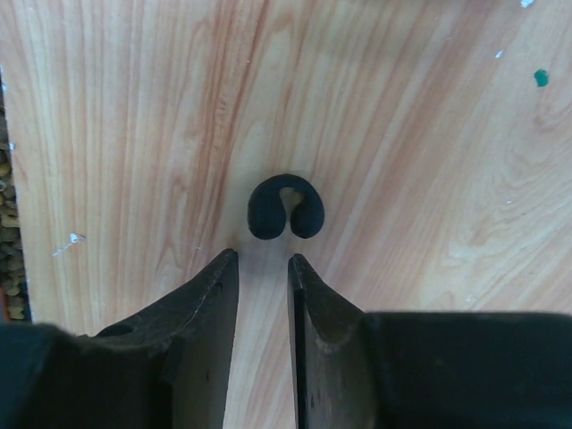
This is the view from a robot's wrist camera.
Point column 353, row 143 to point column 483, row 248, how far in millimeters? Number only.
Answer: 75
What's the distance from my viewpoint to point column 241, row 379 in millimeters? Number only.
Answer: 199
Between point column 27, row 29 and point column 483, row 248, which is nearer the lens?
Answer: point column 27, row 29
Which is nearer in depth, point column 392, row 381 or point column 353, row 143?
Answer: point column 392, row 381
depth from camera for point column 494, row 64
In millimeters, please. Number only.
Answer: 114
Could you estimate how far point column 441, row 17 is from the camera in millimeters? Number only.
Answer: 105
